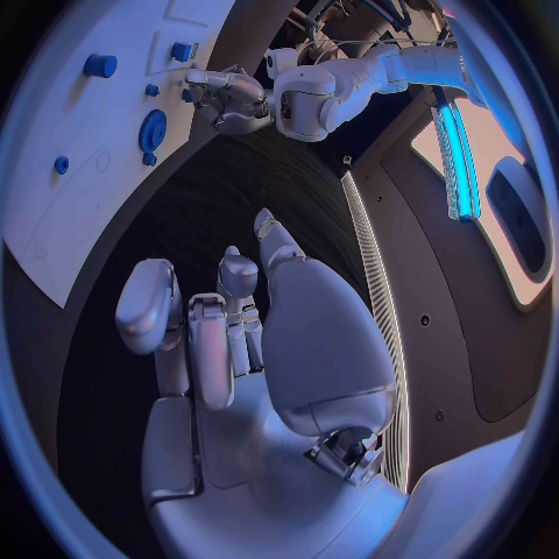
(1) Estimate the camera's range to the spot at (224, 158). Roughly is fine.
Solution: 97 cm
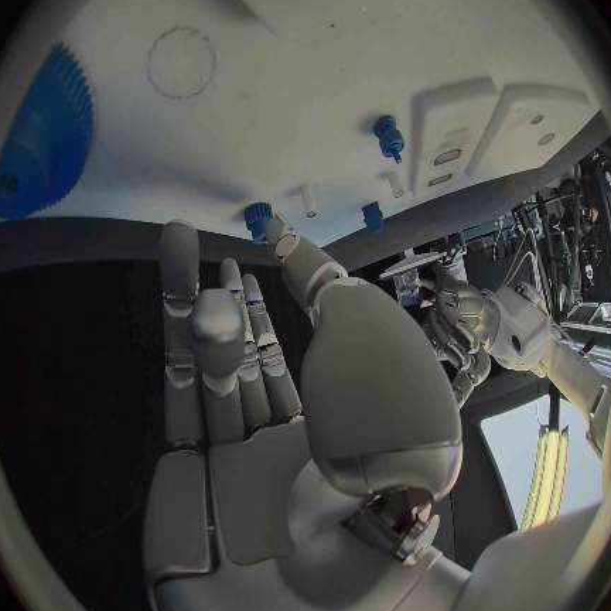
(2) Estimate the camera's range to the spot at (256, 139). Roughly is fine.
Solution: 8 cm
